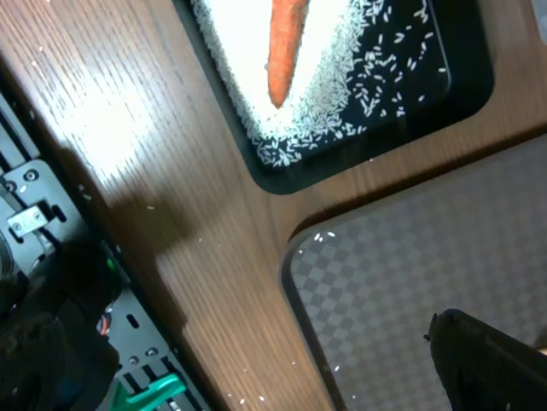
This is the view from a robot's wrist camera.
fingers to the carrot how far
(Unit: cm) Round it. About 24 cm.
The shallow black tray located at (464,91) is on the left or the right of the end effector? right
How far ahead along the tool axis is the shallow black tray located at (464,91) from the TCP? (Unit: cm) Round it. 23 cm more.
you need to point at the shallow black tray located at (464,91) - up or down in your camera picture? The gripper should go up.
